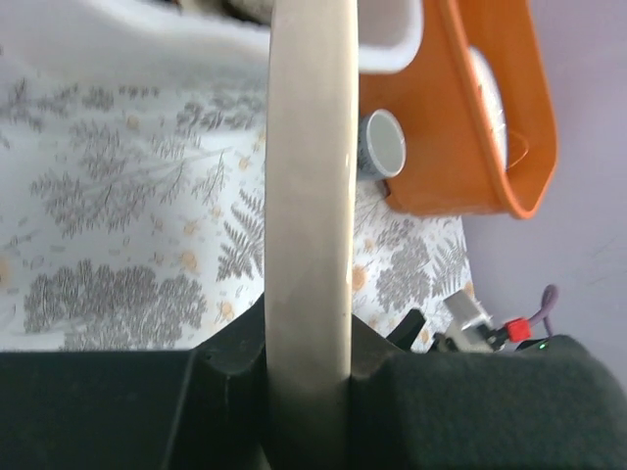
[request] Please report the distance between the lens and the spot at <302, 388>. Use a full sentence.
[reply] The spot at <302, 388> appears at a camera distance of 2.6 inches.
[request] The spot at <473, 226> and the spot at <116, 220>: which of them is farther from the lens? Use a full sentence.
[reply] Between the spot at <473, 226> and the spot at <116, 220>, the greater distance from the camera belongs to the spot at <473, 226>.
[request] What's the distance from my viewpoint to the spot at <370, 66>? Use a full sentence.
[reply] Measured from the camera, the spot at <370, 66> is 11.1 inches away.
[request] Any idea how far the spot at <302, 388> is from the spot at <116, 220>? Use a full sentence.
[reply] Taking depth into account, the spot at <302, 388> and the spot at <116, 220> are 10.5 inches apart.
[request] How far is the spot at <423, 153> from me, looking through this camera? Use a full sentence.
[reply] The estimated depth of the spot at <423, 153> from the camera is 17.7 inches.
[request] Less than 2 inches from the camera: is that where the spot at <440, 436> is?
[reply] yep
